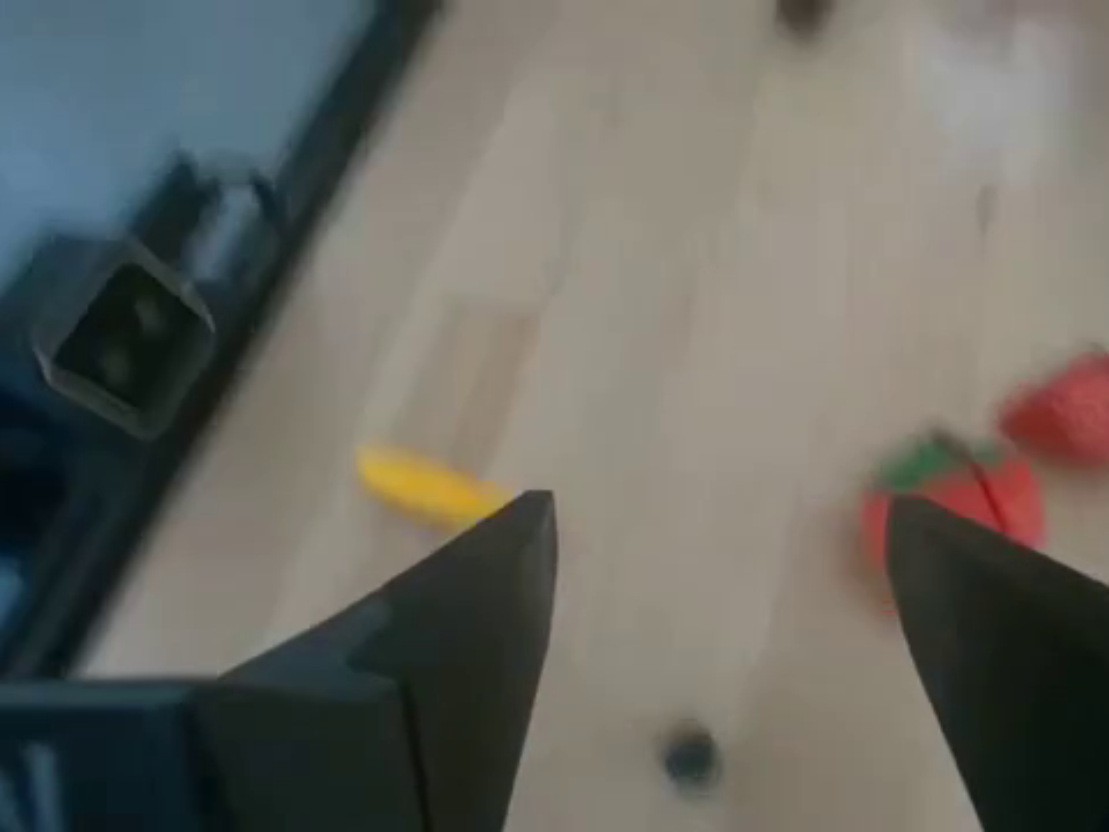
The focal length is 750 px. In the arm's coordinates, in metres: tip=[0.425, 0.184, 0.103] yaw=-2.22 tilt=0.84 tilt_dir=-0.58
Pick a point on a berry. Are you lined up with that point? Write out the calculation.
Berry: pixel (685, 752)
Spot straight below the gripper: (726, 669)
Gap right in the picture ≈ -0.012 m
Gap up in the picture ≈ -0.022 m
Picture right, in the arm's axes = (cos(yaw), sin(yaw)) = (cos(-2.22), sin(-2.22)) = (-0.605, -0.797)
Picture up, in the arm's axes = (-sin(yaw), cos(yaw)) = (0.797, -0.605)
Move = gap right · picture right + gap up · picture up = -0.012 · (-0.605, -0.797) + (-0.022) · (0.797, -0.605) = (-0.010, 0.023) m
Goal = tip + move = (0.425, 0.184) + (-0.010, 0.023) = (0.415, 0.207) m
Length of the move = √((-0.010)² + 0.023²) = 0.025 m
Lined up (within 0.02 m)? 0.025 ≥ 0.02, so no
